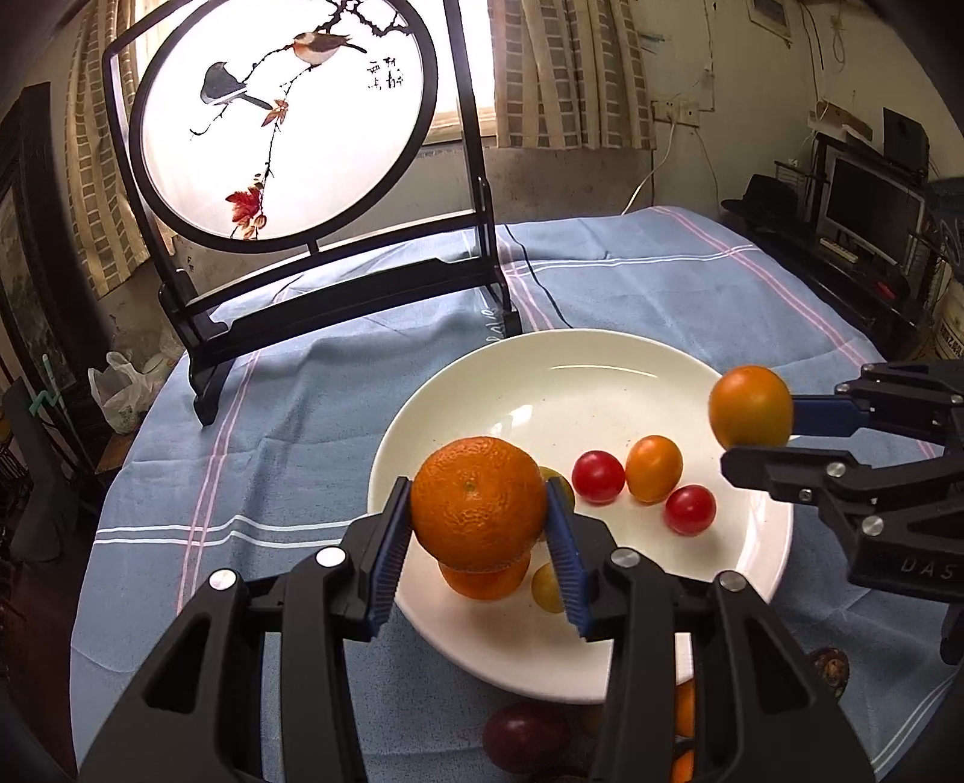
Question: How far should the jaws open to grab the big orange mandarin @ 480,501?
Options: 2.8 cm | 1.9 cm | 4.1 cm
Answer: 4.1 cm

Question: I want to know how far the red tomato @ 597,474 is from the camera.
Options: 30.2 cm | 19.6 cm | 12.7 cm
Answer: 19.6 cm

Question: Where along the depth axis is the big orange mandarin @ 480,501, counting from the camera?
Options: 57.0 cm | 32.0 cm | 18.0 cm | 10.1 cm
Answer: 10.1 cm

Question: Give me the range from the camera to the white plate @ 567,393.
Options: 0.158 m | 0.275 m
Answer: 0.275 m

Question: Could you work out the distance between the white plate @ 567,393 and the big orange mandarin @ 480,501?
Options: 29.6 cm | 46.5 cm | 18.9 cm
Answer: 18.9 cm

